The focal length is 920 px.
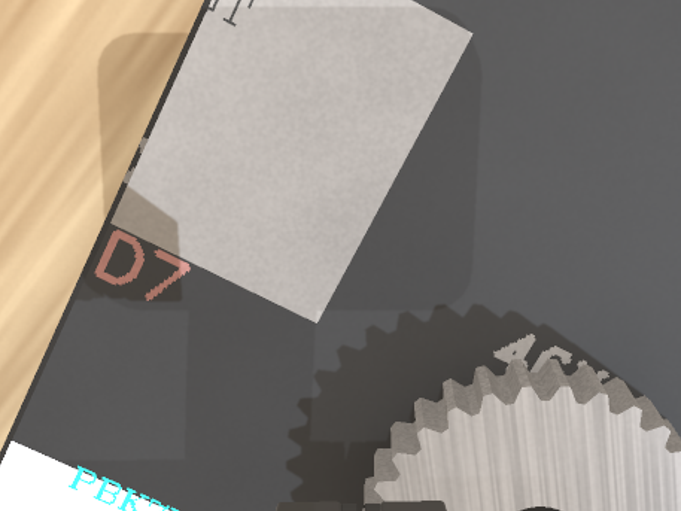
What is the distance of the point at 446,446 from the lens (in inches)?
5.07

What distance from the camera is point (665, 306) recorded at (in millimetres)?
132

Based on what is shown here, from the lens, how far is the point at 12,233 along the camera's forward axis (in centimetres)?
16.0

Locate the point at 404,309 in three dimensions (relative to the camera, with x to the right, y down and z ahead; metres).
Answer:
(0.009, 0.008, 0.133)

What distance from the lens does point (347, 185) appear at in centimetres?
12.9

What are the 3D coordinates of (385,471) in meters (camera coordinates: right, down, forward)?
(0.006, 0.031, 0.133)

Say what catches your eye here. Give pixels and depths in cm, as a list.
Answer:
- book (447, 230): 13.0 cm
- gear (569, 470): 12.9 cm

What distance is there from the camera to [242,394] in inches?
5.44

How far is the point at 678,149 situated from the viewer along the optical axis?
12.6cm

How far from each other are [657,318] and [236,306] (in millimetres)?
61

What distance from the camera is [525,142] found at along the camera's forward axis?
126 millimetres

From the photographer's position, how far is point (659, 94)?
124mm
